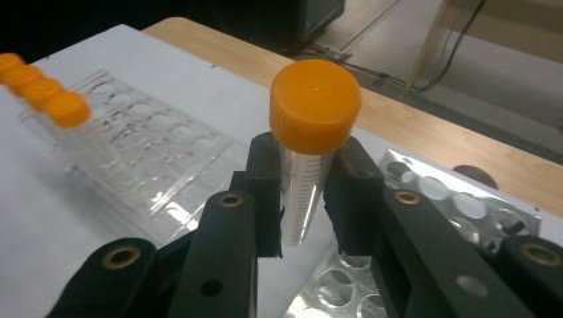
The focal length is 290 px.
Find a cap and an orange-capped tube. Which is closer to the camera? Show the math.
Cap: at (37, 92), depth ≈ 16.9 cm
Orange-capped tube: at (315, 97), depth ≈ 5.9 cm
Compare the depths: 5.9 < 16.9
Closer: orange-capped tube
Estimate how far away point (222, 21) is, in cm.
140.0
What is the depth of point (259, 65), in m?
0.44
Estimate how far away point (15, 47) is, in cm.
70.0
